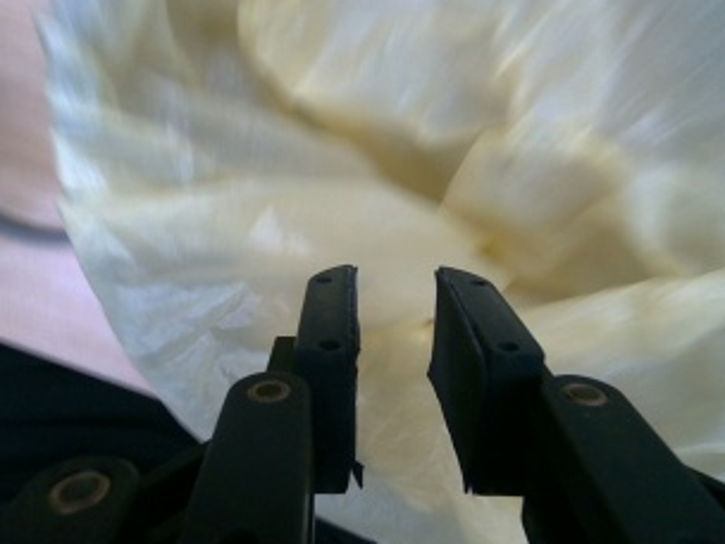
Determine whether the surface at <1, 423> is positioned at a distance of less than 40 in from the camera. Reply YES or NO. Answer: YES
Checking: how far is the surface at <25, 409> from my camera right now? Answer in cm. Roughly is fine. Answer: 41 cm
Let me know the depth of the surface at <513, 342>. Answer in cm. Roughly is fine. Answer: 8 cm
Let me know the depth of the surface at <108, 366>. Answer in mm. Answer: 386 mm
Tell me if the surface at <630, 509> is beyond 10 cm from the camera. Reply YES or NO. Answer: NO
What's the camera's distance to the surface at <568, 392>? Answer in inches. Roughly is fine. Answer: 3 in
